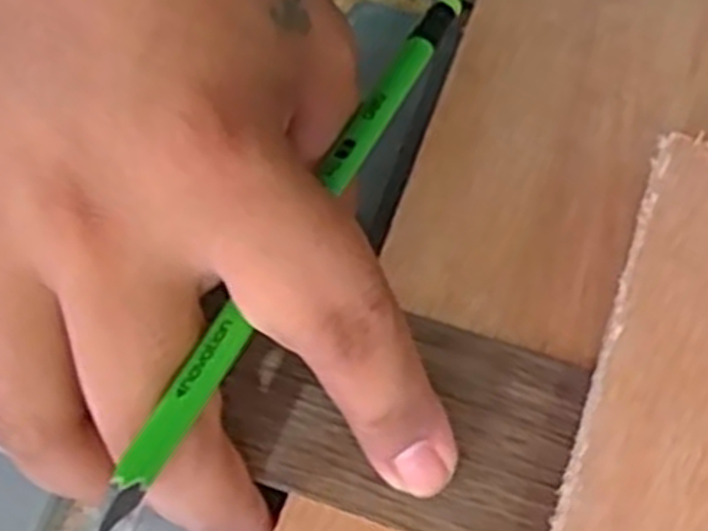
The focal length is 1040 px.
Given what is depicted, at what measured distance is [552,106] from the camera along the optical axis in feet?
0.88

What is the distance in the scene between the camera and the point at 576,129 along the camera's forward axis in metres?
0.27

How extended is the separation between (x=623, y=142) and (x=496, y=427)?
0.275 ft

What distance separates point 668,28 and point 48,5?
16.6 cm

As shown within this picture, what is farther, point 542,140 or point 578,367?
point 542,140

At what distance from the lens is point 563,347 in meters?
0.24

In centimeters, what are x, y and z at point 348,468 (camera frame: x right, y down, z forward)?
(-0.1, 4.5, 23.1)

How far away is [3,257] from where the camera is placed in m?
0.20

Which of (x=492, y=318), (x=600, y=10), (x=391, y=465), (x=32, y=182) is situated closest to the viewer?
(x=32, y=182)

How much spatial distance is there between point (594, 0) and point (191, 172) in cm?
14.7

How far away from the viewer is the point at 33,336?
0.653ft

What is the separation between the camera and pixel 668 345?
0.727 ft

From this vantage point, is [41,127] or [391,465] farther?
[391,465]

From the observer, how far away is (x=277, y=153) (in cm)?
18.9

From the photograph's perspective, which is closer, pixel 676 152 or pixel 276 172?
pixel 276 172

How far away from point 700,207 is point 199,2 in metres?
0.12

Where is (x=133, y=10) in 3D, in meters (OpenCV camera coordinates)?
(-0.039, -0.045, 0.186)

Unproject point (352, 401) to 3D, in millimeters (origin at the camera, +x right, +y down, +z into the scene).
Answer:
(0, 27, 209)

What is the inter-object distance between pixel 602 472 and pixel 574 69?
113 millimetres

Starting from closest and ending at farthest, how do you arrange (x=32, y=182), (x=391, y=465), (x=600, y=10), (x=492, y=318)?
1. (x=32, y=182)
2. (x=391, y=465)
3. (x=492, y=318)
4. (x=600, y=10)

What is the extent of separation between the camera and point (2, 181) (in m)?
0.19

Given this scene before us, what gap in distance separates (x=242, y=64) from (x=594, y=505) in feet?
0.36

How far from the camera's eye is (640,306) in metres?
0.23
